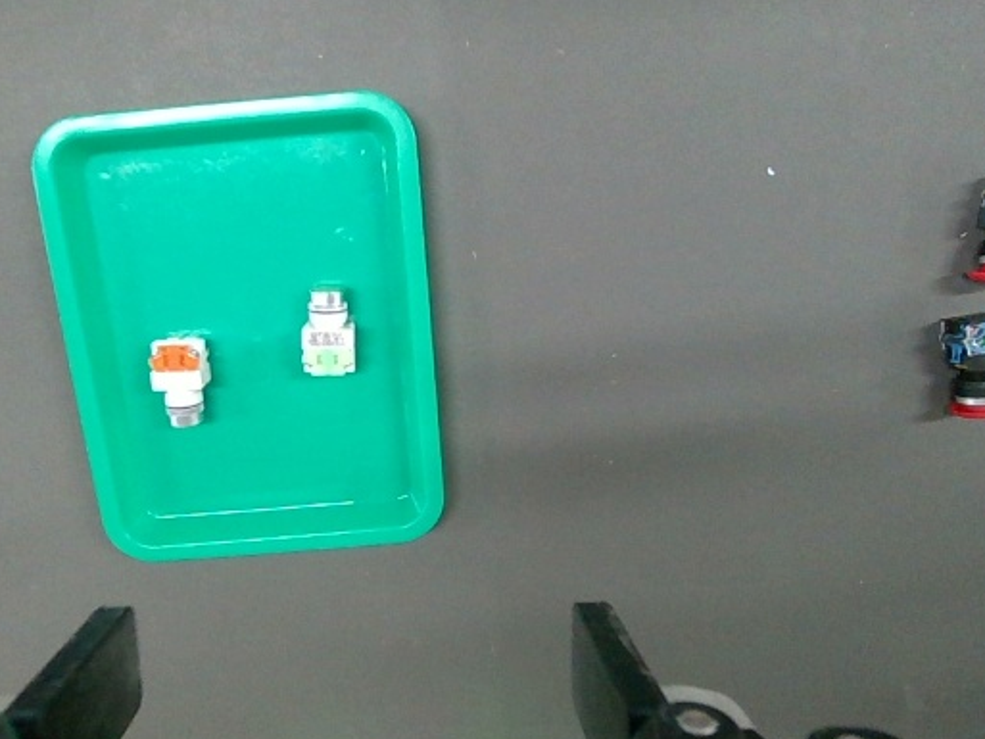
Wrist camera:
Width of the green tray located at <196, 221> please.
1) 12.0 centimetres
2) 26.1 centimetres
2
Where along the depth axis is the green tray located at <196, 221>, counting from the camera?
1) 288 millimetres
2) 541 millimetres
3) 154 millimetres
2
